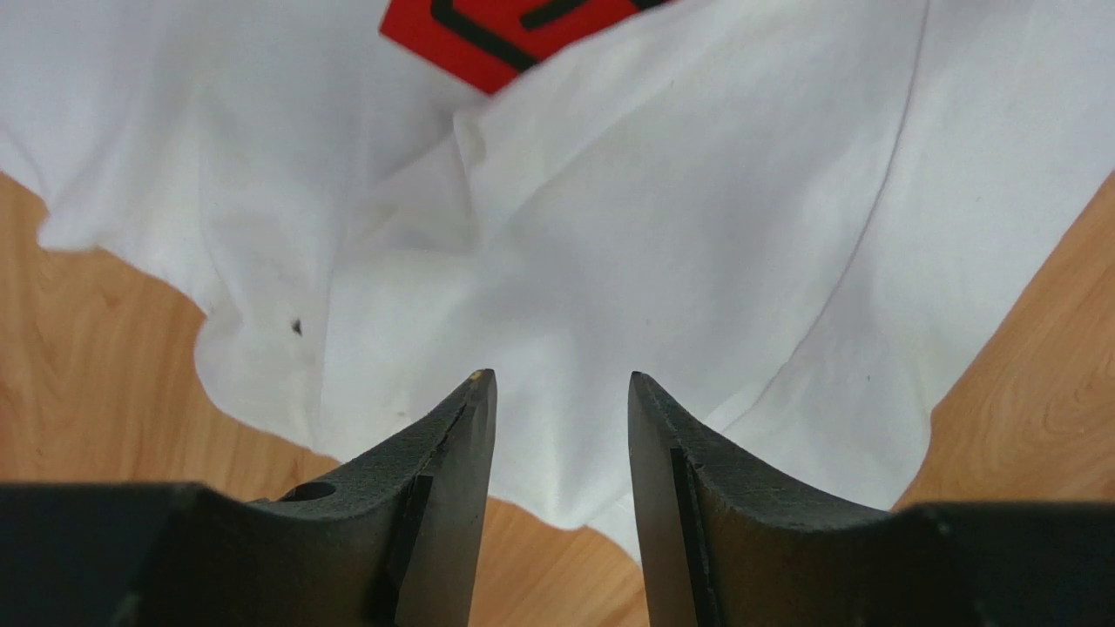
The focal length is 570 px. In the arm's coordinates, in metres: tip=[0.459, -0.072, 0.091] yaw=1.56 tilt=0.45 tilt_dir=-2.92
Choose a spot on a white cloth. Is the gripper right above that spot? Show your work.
White cloth: pixel (749, 210)
Where the gripper would land: (587, 283)
Gap right in the picture: about 0.057 m
Gap up in the picture: about 0.031 m
Picture right, in the arm's axes = (cos(yaw), sin(yaw)) = (cos(1.56), sin(1.56)) = (0.011, 1.000)
Picture up, in the arm's axes = (-sin(yaw), cos(yaw)) = (-1.000, 0.011)
Move = gap right * picture right + gap up * picture up = 0.057 * (0.011, 1.000) + 0.031 * (-1.000, 0.011) = (-0.030, 0.057) m
Goal = tip + move = (0.459, -0.072) + (-0.030, 0.057) = (0.429, -0.015) m
Length of the move = sqrt((-0.030)^2 + 0.057^2) = 0.064 m
Lined up (within 0.02 m)? 0.064 >= 0.02, so no
